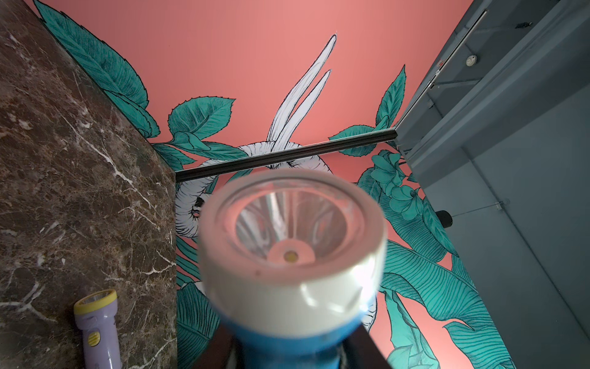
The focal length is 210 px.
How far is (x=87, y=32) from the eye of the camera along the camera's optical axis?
378 millimetres

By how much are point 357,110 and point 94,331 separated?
855 millimetres

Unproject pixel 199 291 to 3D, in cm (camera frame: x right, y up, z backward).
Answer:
(-29.1, -34.0, -66.6)

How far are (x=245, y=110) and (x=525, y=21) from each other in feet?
8.872

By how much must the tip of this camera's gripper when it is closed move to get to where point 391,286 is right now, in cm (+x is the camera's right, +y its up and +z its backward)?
(34.1, -28.8, -60.1)

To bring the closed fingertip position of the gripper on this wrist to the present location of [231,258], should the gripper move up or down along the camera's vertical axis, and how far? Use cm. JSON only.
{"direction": "up", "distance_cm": 3.0}

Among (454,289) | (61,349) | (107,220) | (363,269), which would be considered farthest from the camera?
(454,289)

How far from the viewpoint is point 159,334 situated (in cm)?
6.7

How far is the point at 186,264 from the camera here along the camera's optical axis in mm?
699

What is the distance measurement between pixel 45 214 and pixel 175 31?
1.203 feet

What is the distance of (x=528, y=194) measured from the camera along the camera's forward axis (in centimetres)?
212.8

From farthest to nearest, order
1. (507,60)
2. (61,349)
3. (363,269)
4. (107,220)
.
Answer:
(507,60) > (107,220) > (61,349) > (363,269)

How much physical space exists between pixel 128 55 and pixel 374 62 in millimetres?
633

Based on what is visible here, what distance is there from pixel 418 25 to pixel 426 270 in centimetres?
72.1

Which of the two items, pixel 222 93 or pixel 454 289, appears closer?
pixel 222 93

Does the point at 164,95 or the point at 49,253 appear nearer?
the point at 49,253

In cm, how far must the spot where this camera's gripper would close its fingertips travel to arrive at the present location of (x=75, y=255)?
38.5

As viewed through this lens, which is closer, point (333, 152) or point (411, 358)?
point (411, 358)

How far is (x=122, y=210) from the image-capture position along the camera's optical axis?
0.430 meters

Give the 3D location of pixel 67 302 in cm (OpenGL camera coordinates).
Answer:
(-30.3, -15.8, -28.2)

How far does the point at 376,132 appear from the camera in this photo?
94.6 cm

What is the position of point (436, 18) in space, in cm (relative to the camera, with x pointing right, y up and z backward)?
(40.1, 41.1, -56.5)

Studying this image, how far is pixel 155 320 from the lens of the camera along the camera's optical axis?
1.530 feet

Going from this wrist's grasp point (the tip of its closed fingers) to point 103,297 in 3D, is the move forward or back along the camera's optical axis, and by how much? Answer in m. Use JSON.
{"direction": "forward", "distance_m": 0.198}

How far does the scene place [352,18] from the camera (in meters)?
0.500

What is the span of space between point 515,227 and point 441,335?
2.607 meters

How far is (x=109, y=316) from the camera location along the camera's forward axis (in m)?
0.297
